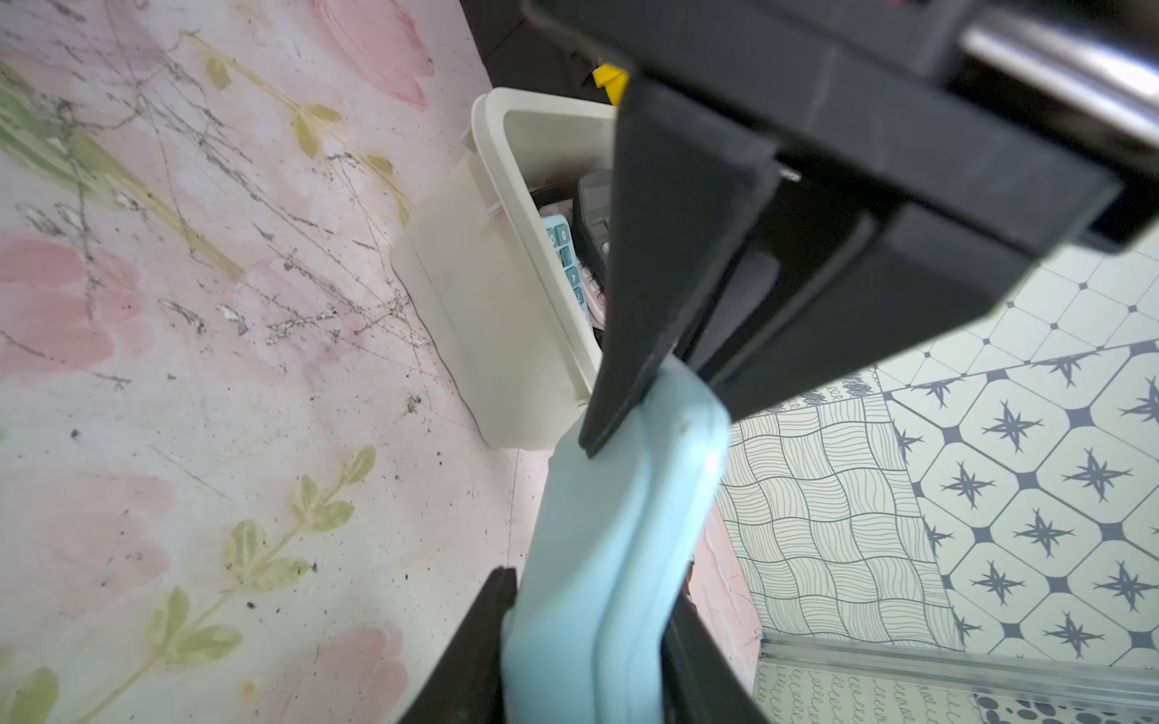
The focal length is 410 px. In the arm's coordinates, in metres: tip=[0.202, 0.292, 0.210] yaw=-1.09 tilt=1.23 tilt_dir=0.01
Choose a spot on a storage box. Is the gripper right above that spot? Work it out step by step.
Storage box: at (496, 295)
Spot straight below the gripper: (265, 594)
Gap right in the image ≈ 0.037 m
Gap up in the image ≈ 0.148 m
Image right, in the arm's axes = (cos(yaw), sin(yaw)) = (cos(-1.09), sin(-1.09)) = (0.462, -0.887)
Image up, in the arm's axes = (-sin(yaw), cos(yaw)) = (0.887, 0.462)
Move = gap right × image right + gap up × image up = 0.037 × (0.462, -0.887) + 0.148 × (0.887, 0.462) = (0.148, 0.036) m
Goal = tip + move = (0.202, 0.292) + (0.148, 0.036) = (0.350, 0.328) m
Length of the move = √(0.148² + 0.036²) = 0.152 m
Lined up (within 0.02 m)? 0.152 ≥ 0.02, so no
